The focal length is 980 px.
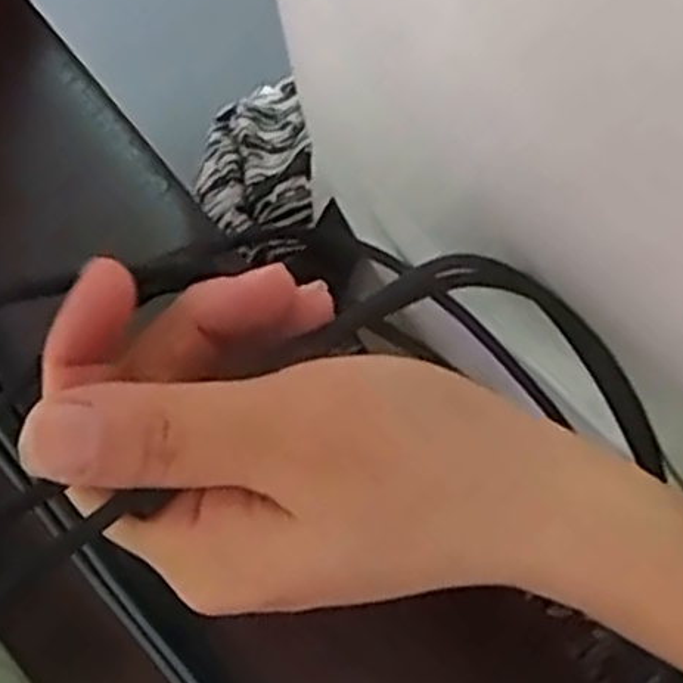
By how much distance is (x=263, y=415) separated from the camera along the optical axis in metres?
0.191

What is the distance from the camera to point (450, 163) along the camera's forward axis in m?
0.268

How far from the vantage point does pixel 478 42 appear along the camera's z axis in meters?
0.232

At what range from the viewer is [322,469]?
187 millimetres

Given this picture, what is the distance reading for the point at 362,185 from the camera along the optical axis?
12.11 inches

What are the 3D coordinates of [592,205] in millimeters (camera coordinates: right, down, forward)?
(56, -30, 243)

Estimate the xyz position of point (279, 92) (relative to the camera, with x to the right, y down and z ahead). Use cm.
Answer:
(-3.6, -13.2, 54.2)

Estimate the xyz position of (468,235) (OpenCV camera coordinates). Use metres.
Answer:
(0.033, -0.029, 0.287)

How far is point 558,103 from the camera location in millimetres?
229

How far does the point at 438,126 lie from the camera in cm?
26.0

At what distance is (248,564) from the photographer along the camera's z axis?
19.0 cm

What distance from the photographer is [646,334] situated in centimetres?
26.4
